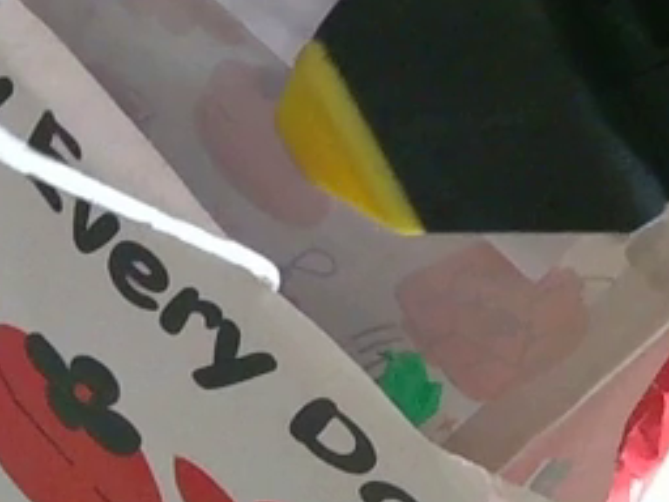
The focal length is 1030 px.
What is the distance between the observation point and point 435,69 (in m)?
0.15

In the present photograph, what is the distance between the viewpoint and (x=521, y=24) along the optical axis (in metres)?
0.14

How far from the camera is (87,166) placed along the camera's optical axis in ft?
0.58

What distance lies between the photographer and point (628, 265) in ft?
0.87

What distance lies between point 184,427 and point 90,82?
67mm

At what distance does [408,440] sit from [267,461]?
37mm

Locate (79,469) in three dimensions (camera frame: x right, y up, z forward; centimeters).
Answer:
(-5.5, -4.7, 21.9)

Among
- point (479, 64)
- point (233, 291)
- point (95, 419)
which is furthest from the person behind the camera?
point (95, 419)

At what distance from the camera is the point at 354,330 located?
12.98 inches

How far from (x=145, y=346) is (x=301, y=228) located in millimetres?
137

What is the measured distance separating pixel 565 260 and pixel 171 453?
124 mm

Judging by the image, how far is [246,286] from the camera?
0.17 m

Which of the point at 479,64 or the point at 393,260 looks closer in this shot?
the point at 479,64

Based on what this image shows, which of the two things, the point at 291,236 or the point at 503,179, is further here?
the point at 291,236

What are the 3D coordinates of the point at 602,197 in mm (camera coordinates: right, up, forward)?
(37, 8, 145)

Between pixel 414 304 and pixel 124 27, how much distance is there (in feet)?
0.41

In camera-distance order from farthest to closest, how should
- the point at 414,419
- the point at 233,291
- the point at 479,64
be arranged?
the point at 414,419
the point at 233,291
the point at 479,64

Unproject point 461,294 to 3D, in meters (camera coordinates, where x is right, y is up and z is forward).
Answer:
(0.036, -0.012, 0.299)

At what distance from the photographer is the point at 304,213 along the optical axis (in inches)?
12.52

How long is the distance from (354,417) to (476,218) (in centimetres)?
3.8

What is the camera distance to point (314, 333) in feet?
0.53

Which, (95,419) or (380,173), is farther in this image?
(95,419)

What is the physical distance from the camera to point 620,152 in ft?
0.47
